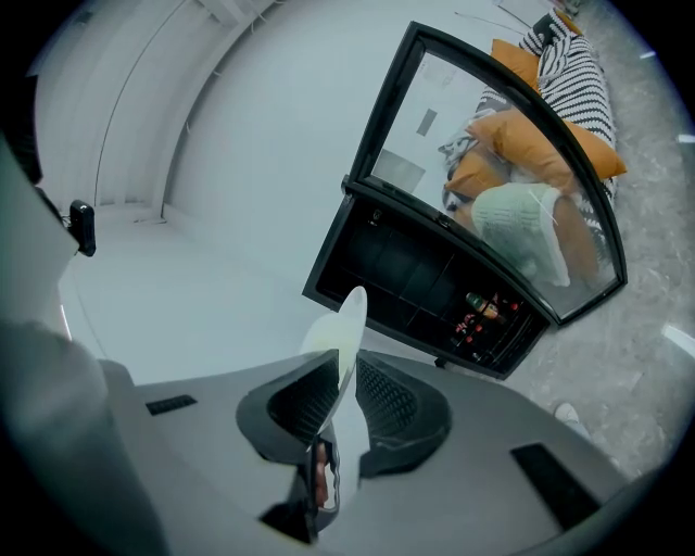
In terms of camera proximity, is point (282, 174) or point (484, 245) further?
point (282, 174)

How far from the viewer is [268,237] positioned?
3.055ft

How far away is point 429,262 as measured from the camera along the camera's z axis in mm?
690

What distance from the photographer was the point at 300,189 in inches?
32.51

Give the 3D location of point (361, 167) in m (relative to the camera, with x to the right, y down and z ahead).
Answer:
(0.032, -0.226, 0.315)

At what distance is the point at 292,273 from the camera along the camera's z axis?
0.97 metres

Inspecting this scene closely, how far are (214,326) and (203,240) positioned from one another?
0.85 m

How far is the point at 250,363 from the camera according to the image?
1.710 feet

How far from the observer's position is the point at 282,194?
848mm

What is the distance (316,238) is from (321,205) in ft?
0.59

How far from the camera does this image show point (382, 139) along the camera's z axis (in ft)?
0.91

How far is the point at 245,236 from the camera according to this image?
37.55 inches

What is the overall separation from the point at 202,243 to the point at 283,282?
77.6cm

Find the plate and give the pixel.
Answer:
[343, 331]

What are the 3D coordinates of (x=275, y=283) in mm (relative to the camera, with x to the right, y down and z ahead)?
(-457, 66, 1014)

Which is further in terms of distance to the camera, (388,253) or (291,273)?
(291,273)

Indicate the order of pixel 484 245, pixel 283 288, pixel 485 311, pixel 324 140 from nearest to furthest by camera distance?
pixel 484 245 < pixel 485 311 < pixel 324 140 < pixel 283 288

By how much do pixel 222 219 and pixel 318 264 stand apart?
97.8 cm
